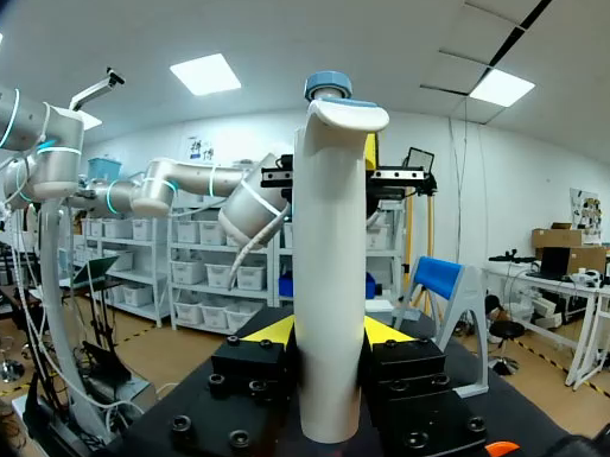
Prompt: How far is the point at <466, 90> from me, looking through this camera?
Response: 6.4 feet

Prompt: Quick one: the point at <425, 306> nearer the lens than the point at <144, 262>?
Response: Yes

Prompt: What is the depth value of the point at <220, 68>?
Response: 6.3 feet

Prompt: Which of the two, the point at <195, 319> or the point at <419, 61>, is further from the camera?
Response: The point at <195, 319>

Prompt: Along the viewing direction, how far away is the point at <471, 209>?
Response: 8.3 feet

